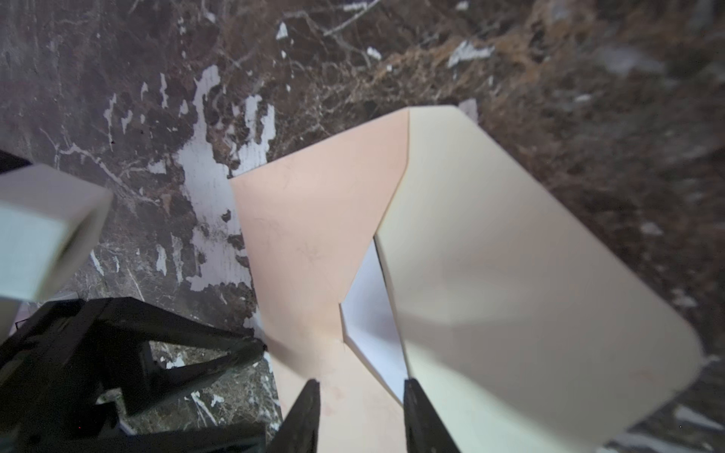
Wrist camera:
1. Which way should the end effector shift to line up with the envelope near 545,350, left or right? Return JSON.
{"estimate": "right"}
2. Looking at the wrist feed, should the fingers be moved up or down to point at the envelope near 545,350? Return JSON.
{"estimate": "up"}
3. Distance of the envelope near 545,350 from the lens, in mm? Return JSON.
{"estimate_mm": 90}
